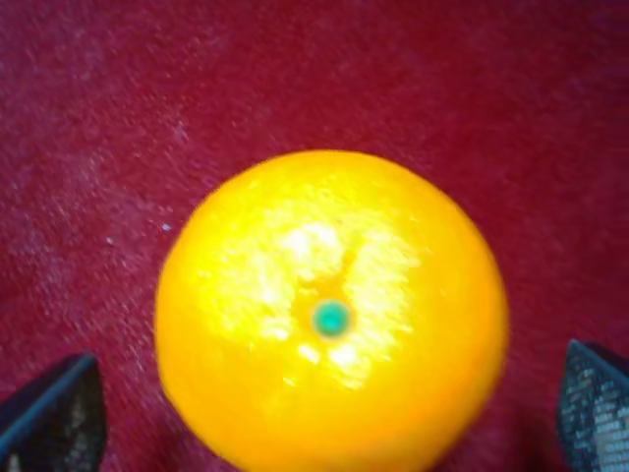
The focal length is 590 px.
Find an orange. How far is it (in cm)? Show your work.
Pixel: (330, 322)
Edge pixels: (156, 311), (506, 311)
Size in pixels = 506 - 156 = 350 px
True size: about 6.6 cm
Distance from the camera = focal length * true size / size in pixels = 590 * 6.6 / 350 = 11.1 cm
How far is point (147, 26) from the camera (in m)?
0.176
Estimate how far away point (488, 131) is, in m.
0.181
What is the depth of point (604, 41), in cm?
18.6
